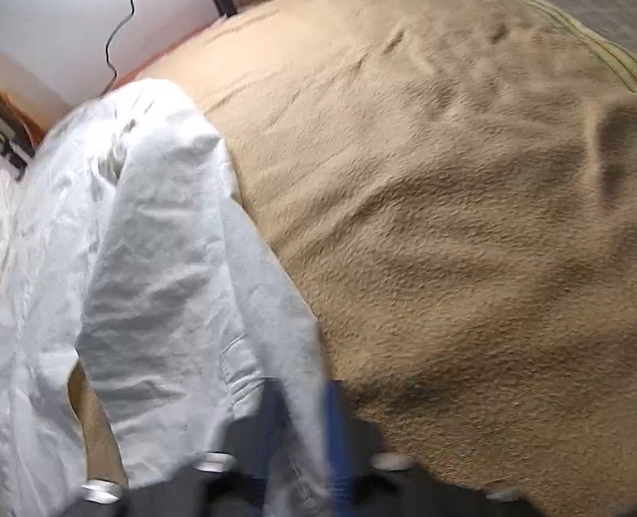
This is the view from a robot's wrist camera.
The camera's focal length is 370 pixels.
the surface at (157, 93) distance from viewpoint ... 0.361 meters
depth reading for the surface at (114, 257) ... 0.175 meters
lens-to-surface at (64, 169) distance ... 0.387 meters
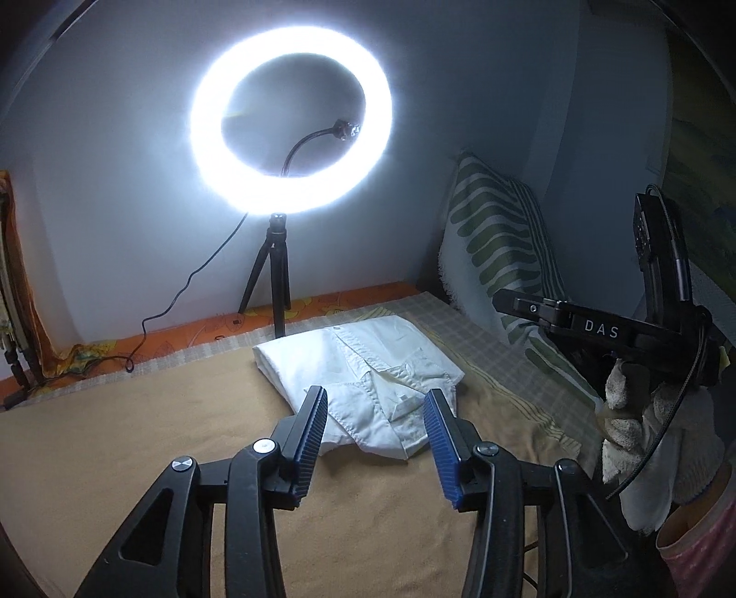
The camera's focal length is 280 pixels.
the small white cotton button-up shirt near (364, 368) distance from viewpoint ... 0.390 meters
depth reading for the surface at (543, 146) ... 0.850 meters
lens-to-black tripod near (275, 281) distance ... 0.424 meters
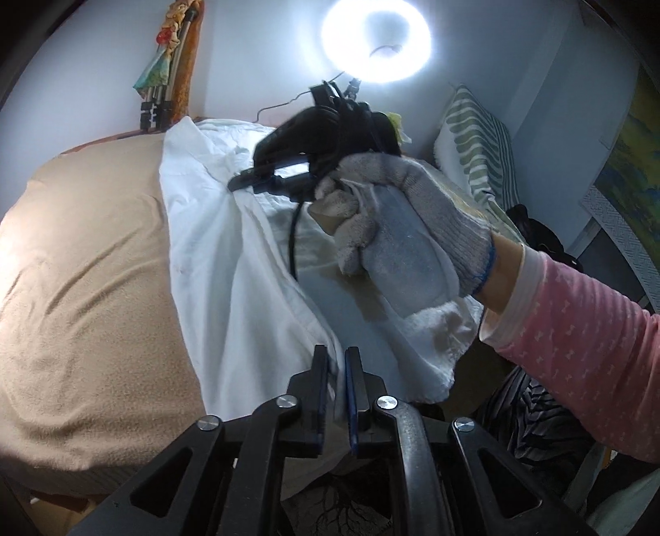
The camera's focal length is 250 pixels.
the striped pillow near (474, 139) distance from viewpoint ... 0.753 meters
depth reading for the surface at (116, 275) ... 0.156 meters
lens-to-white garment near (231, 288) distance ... 0.168 meters
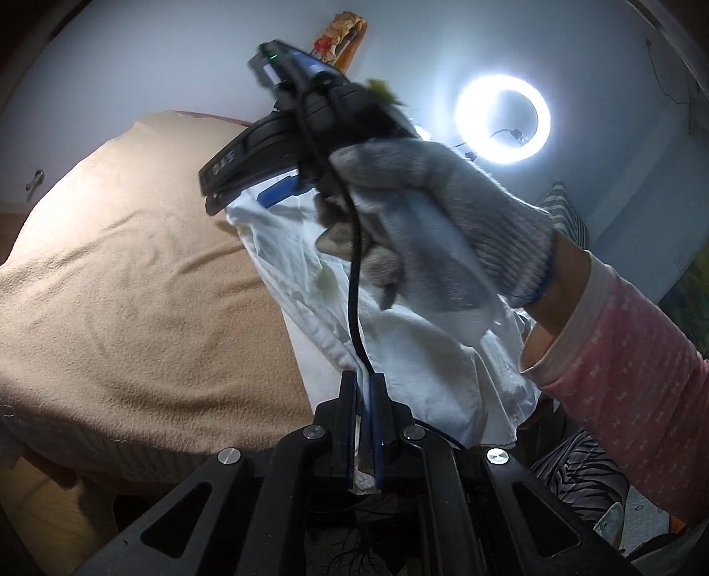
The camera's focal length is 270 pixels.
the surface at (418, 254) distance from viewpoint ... 0.134 meters
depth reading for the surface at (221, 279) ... 0.191 meters
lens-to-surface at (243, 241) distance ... 0.217 meters
